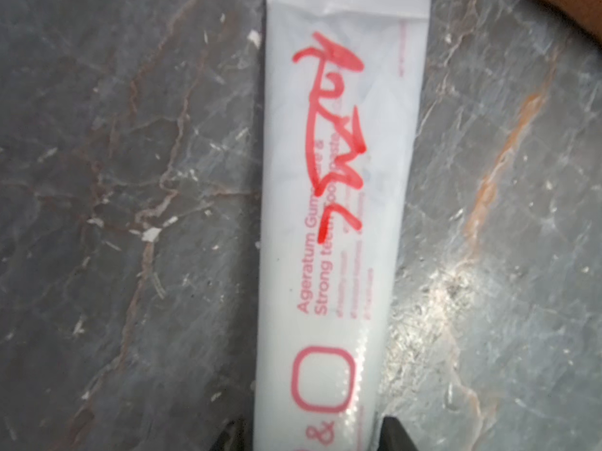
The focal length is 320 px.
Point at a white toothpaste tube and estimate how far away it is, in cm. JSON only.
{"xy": [344, 29], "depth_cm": 8.8}
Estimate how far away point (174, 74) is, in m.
0.096
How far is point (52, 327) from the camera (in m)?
0.093
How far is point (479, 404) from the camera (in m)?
0.109
